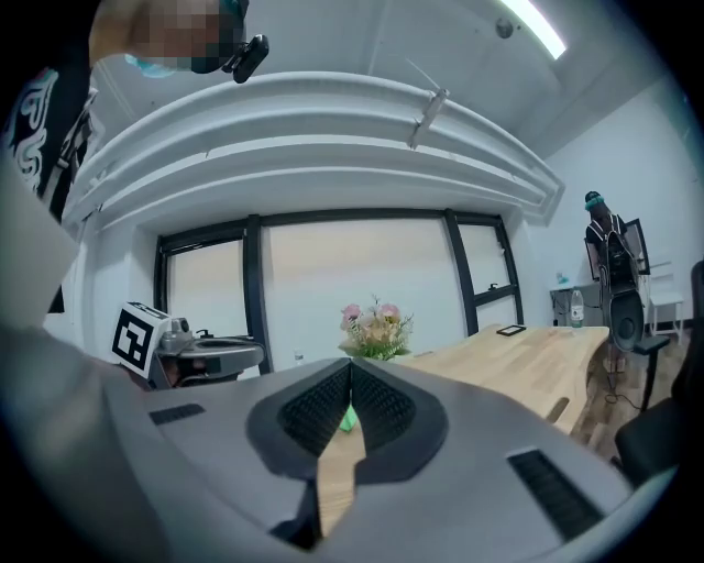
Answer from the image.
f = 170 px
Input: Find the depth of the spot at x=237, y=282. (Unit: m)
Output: approx. 1.029 metres
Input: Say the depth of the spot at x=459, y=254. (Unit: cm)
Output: approx. 136.2 centimetres
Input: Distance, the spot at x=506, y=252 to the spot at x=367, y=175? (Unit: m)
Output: approx. 1.865 metres
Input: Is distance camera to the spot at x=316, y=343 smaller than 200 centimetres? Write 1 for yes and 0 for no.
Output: 1
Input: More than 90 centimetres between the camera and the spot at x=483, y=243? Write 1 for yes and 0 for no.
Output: 1
